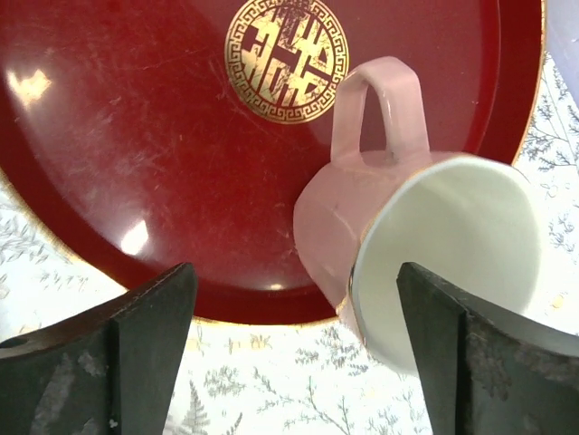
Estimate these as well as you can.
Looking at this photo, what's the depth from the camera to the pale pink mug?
roughly 16.5 cm
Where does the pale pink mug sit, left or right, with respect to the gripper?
right
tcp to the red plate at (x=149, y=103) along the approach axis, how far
roughly 9.5 cm
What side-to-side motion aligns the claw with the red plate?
left 7.7 cm
